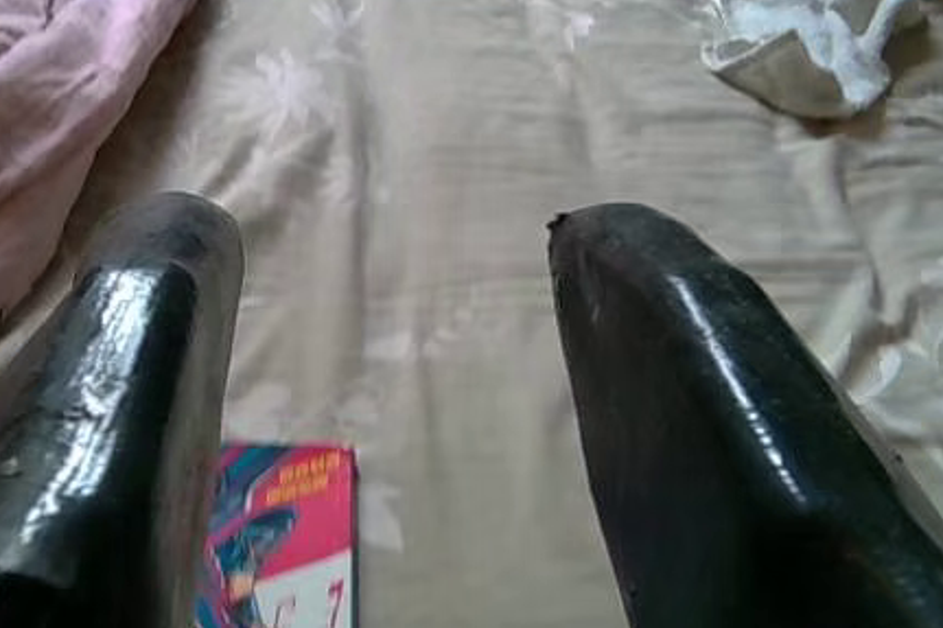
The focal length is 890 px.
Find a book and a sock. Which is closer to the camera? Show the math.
Book: at (276, 609), depth ≈ 36.6 cm
Sock: at (812, 42), depth ≈ 66.0 cm
Depths: 36.6 < 66.0
Closer to the camera: book
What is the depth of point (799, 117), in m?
0.646
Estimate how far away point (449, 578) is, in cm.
39.1
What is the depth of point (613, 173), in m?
0.586
